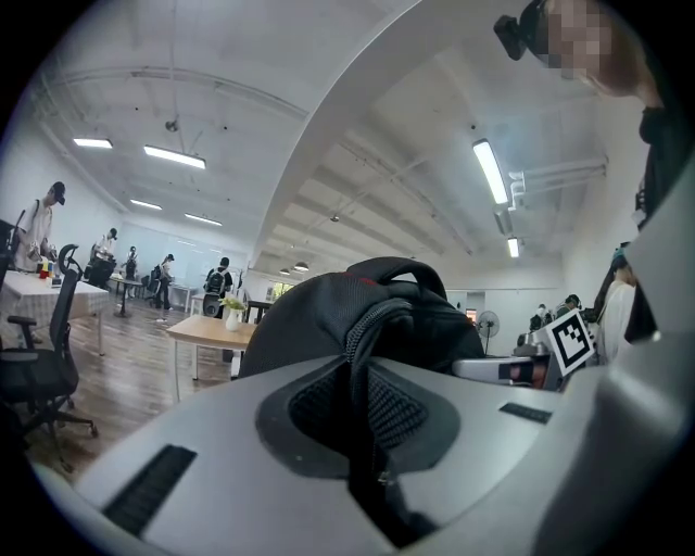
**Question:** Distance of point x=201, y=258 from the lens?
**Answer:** 502 cm.

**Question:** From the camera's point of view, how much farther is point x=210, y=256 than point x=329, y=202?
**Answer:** Approximately 83 cm.

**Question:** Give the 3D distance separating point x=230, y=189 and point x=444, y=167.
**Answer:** ~528 cm

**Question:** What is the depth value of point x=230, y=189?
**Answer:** Somewhere near 381 cm.

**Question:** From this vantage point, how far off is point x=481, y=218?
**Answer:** 325 cm, roughly.

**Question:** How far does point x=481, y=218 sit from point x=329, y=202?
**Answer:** About 399 cm.

